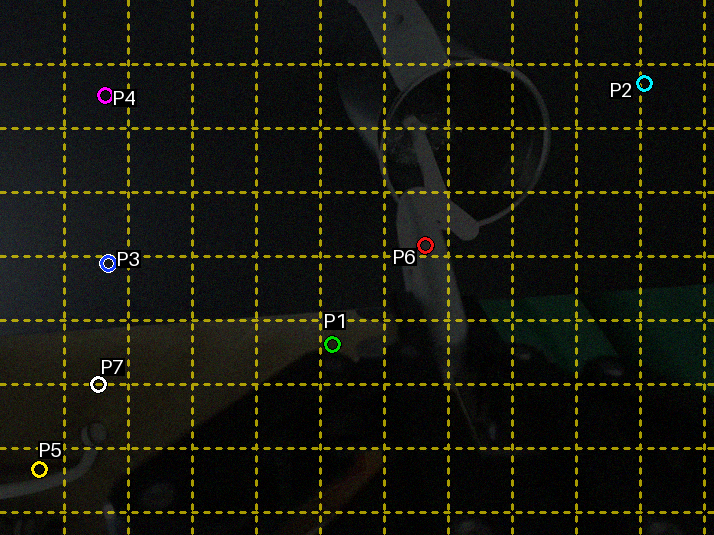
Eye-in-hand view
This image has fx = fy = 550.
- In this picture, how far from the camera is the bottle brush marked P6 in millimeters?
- 167 mm
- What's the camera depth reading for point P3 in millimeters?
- 528 mm
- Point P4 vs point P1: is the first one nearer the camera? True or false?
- true
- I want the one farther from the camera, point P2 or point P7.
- point P7
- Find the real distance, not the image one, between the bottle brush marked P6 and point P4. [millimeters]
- 398 mm
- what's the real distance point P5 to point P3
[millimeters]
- 1436 mm
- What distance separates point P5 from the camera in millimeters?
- 1610 mm
